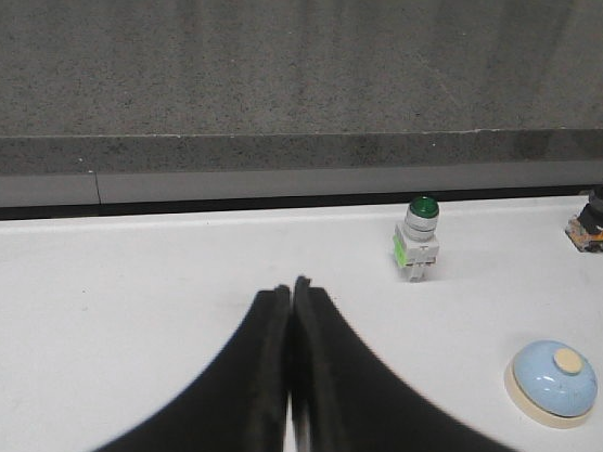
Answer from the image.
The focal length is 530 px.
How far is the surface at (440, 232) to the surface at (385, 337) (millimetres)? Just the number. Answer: 153
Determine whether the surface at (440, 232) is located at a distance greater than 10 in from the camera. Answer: Yes.
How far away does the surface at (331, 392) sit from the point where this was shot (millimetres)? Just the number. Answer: 76
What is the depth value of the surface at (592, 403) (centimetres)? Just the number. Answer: 39.9
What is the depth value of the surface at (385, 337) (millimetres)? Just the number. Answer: 450
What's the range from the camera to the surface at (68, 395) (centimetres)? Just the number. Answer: 38.6
